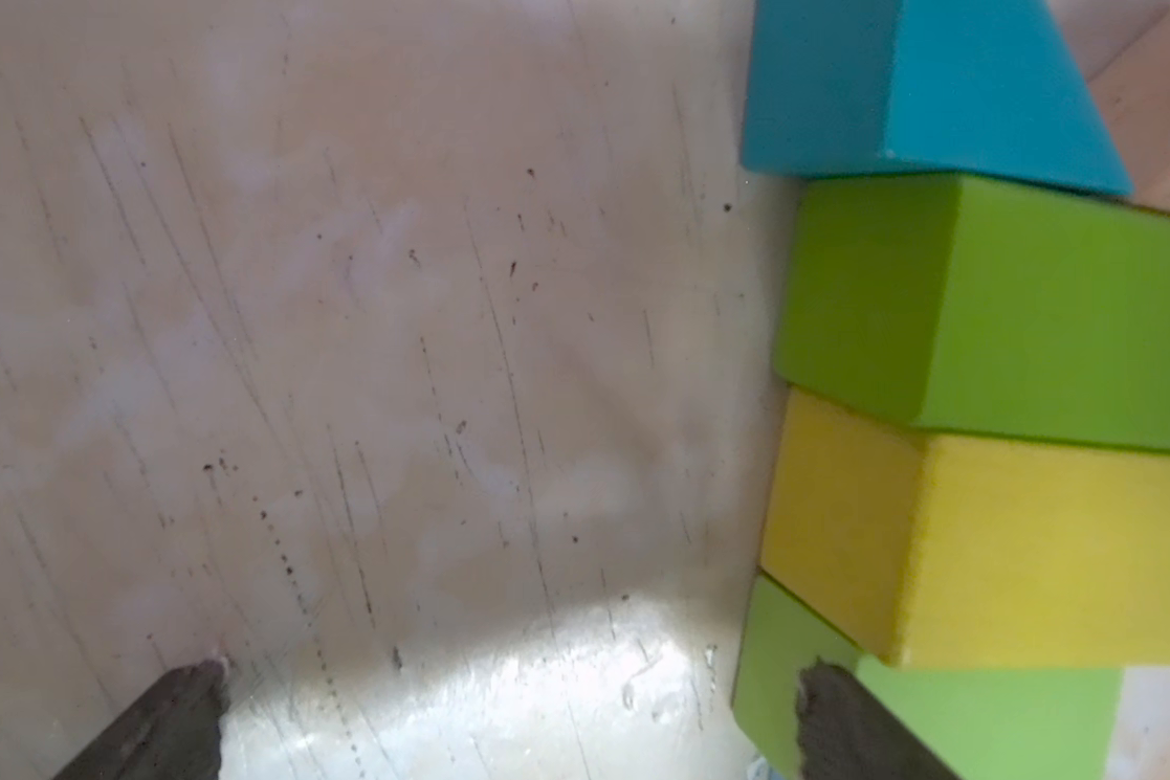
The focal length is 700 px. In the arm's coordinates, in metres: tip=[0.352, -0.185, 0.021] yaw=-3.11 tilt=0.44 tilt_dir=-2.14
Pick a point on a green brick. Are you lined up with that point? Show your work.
Green brick: at (988, 306)
Spot straight below the gripper: (477, 665)
Offset right in the picture ≈ 0.058 m
Offset up in the picture ≈ 0.052 m
Picture right, in the arm's axes = (cos(yaw), sin(yaw)) = (cos(-3.11), sin(-3.11)) = (-1.000, -0.032)
Picture up, in the arm's axes = (-sin(yaw), cos(yaw)) = (0.032, -1.000)
Move = offset right × picture right + offset up × picture up = 0.058 × (-1.000, -0.032) + 0.052 × (0.032, -1.000) = (-0.056, -0.054) m
Goal = tip + move = (0.352, -0.185) + (-0.056, -0.054) = (0.296, -0.239) m
Distance to move = √((-0.056)² + (-0.054)²) = 0.078 m
Lined up (within 0.02 m)? 0.078 ≥ 0.02, so no
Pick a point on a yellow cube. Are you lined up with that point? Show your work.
Yellow cube: at (974, 551)
Spot straight below the gripper: (477, 665)
Offset right in the picture ≈ 0.059 m
Offset up in the picture ≈ 0.022 m
Picture right, in the arm's axes = (cos(yaw), sin(yaw)) = (cos(-3.11), sin(-3.11)) = (-1.000, -0.032)
Picture up, in the arm's axes = (-sin(yaw), cos(yaw)) = (0.032, -1.000)
Move = offset right × picture right + offset up × picture up = 0.059 × (-1.000, -0.032) + 0.022 × (0.032, -1.000) = (-0.058, -0.024) m
Goal = tip + move = (0.352, -0.185) + (-0.058, -0.024) = (0.294, -0.209) m
Distance to move = √((-0.058)² + (-0.024)²) = 0.063 m
Lined up (within 0.02 m)? 0.063 ≥ 0.02, so no
